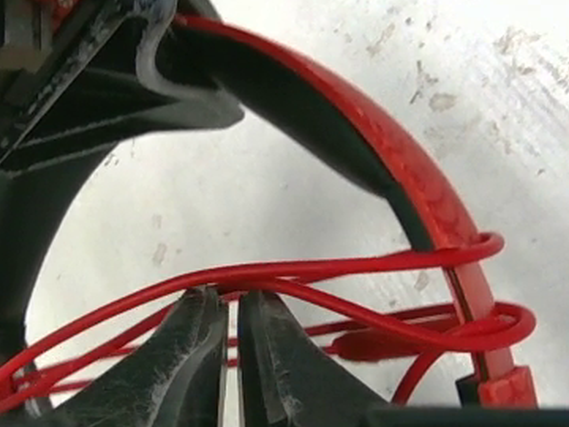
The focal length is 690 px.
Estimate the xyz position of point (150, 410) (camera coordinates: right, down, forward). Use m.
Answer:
(-0.016, 0.023, 0.080)

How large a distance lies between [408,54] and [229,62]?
0.145 m

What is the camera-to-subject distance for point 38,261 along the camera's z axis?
213 millimetres

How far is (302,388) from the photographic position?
88mm

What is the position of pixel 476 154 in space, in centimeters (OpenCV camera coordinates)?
(7.2, -2.3, 26.6)

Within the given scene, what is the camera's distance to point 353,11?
0.975ft

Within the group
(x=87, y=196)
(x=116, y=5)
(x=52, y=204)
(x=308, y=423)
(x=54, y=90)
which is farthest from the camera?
(x=87, y=196)

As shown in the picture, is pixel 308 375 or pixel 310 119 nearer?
pixel 308 375

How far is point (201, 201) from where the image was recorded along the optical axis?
0.329 m

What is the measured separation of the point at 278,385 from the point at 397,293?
0.193 metres

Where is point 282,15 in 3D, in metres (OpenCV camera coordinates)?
(-0.002, -0.091, 0.315)

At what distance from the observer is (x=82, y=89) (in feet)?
0.534

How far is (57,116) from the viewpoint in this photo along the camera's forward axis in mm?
164

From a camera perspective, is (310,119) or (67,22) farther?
(310,119)

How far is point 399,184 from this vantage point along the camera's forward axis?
13.3cm

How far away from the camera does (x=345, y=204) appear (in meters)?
0.291

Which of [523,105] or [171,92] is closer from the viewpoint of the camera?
[171,92]

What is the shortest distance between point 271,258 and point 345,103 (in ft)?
0.572

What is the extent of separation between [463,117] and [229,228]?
0.116m

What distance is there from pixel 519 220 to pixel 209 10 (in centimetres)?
14.2

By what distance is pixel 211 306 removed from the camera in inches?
5.29

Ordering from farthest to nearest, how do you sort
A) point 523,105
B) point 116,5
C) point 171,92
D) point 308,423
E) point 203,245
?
point 203,245, point 523,105, point 171,92, point 116,5, point 308,423

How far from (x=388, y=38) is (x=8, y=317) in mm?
184
